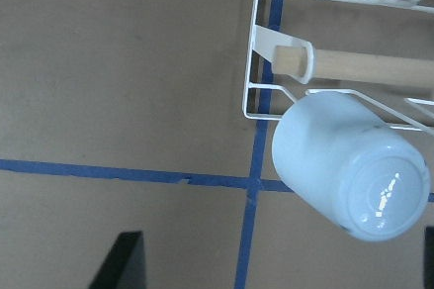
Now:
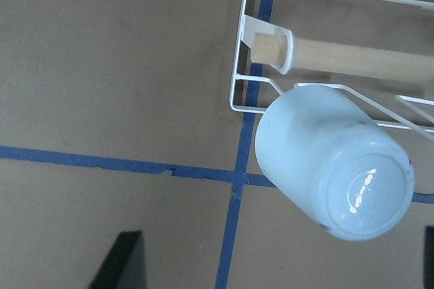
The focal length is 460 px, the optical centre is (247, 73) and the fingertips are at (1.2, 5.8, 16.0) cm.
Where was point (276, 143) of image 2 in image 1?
[293, 149]
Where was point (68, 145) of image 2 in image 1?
[86, 158]
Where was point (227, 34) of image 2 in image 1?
[239, 43]
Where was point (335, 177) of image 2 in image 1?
[355, 180]
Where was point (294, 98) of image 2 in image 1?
[309, 105]
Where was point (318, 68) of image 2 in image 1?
[337, 77]
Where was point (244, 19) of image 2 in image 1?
[255, 29]
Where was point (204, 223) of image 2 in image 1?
[221, 229]
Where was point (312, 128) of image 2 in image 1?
[329, 133]
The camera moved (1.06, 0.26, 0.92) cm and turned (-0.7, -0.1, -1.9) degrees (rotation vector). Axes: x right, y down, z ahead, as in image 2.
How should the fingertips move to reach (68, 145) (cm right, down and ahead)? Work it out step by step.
In image 1: (86, 158)
Lens distortion: small
With the camera's turn undone = (86, 158) rotated by (0.7, 0.1, 1.9) degrees = (85, 147)
Disparity in x = 85 - 68 = 17 px
Pixels from centre = 85 - 247 = -162 px
Depth = (focal length * move right - pixels from centre * move ahead) / disparity = (460 * 1.06 - (-162) * 0.92) / 17 = (487.6 - (-149.04)) / 17 = 636.64 / 17 = 37.4 cm
Right of the camera = (x - centre x) * depth / focal length = (68 - 247) * 37.4 / 460 = -14.6 cm
Down from the camera = (y - centre y) * depth / focal length = (145 - 73) * 37.4 / 460 = 5.9 cm
Offset = (right, down, depth) - fingertips = (-14.6, 5.9, 37.4) - (1.2, 5.8, 16.0) = (-15.8, 0.1, 21.4) cm
Between the fingers? no
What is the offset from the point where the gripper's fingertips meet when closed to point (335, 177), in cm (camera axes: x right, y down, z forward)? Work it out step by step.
In image 1: (355, 180)
Lens distortion: small
With the camera's turn undone = (355, 180) rotated by (0.7, 0.1, 1.9) degrees = (352, 178)
Disparity in x = 352 - 335 = 17 px
Pixels from centre = 352 - 247 = 105 px
Depth = (focal length * move right - pixels from centre * move ahead) / disparity = (460 * 1.06 - 105 * 0.92) / 17 = (487.6 - 96.6) / 17 = 391 / 17 = 23.0 cm
Right of the camera = (x - centre x) * depth / focal length = (335 - 247) * 23.0 / 460 = 4.4 cm
Down from the camera = (y - centre y) * depth / focal length = (177 - 73) * 23.0 / 460 = 5.2 cm
Offset = (right, down, depth) - fingertips = (4.4, 5.2, 23.0) - (1.2, 5.8, 16.0) = (3.2, -0.6, 7.0) cm
Between the fingers? no
